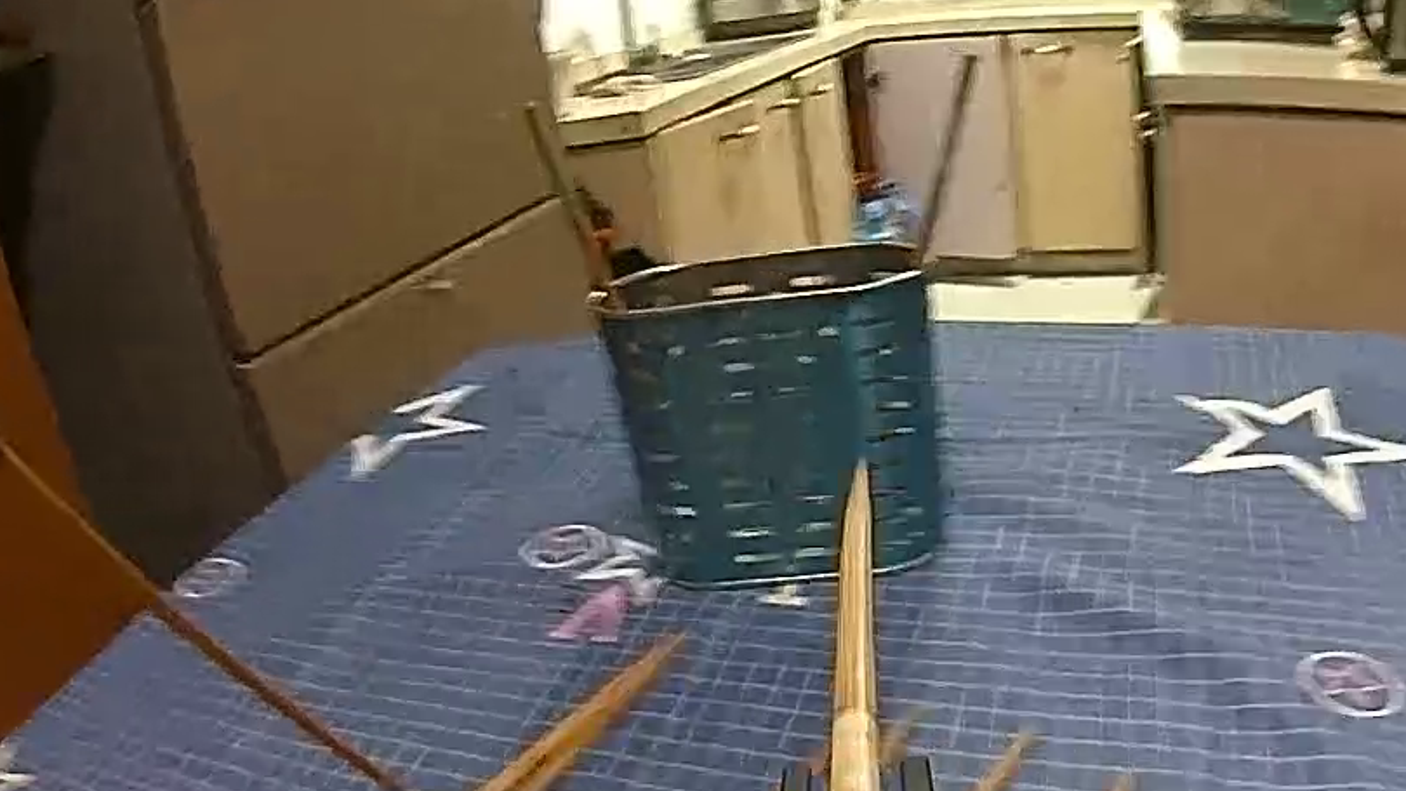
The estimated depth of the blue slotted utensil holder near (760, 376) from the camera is forty-six centimetres.
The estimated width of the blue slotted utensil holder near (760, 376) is fourteen centimetres.
